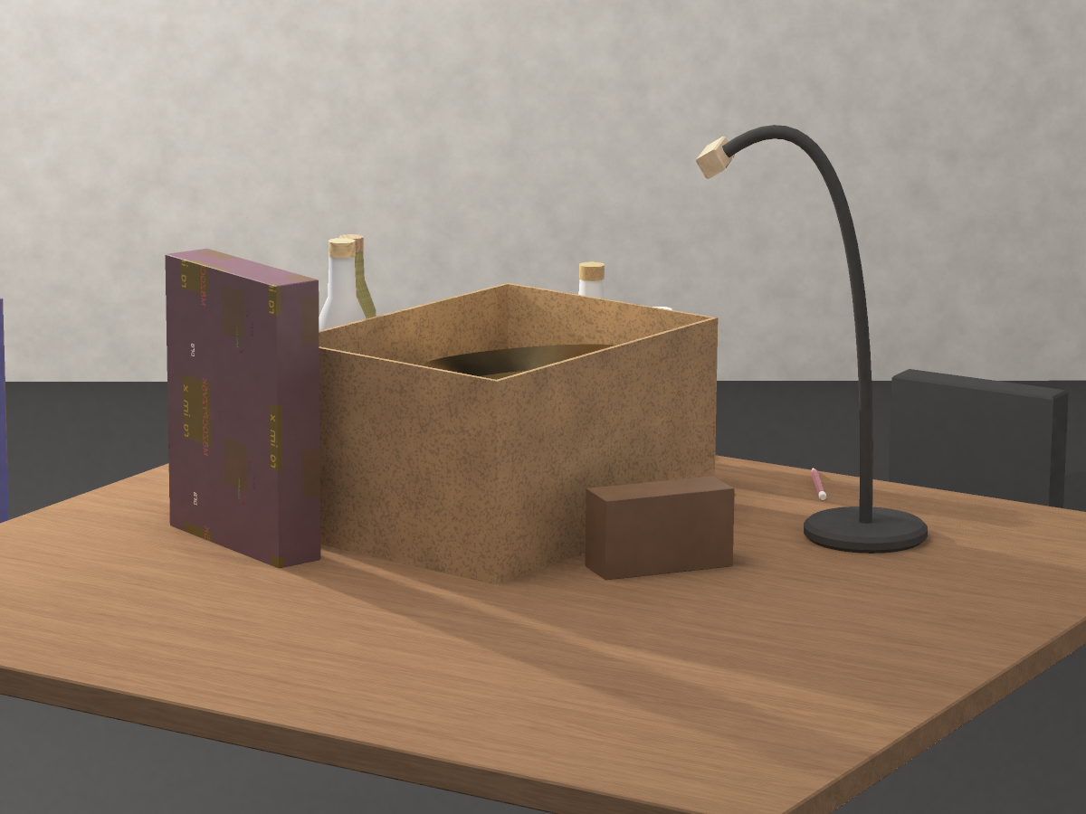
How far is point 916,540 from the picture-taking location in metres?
3.874

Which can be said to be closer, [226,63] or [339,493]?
[339,493]

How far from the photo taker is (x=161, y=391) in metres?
7.269

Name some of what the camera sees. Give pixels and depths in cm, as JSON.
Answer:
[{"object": "box", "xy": [243, 405], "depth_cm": 379.1}, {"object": "pencil", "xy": [818, 485], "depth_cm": 410.4}]

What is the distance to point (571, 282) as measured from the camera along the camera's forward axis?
733.4cm

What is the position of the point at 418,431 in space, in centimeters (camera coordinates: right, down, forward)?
(-13.2, 2.6, 375.8)

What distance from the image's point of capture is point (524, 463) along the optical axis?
3.738 m

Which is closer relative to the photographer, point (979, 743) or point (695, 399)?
point (695, 399)

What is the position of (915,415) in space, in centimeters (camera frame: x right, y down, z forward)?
(66.4, 1.5, 633.6)

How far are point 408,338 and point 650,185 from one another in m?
3.310

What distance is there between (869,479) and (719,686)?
1.835 ft

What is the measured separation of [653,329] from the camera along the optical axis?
4.039 m

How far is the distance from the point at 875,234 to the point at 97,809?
292.0 cm

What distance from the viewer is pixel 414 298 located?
7.330 meters

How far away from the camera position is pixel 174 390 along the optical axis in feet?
12.782

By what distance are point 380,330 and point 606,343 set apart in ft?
0.903

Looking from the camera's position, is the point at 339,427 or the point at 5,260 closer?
the point at 339,427

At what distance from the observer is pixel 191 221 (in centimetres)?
727.3
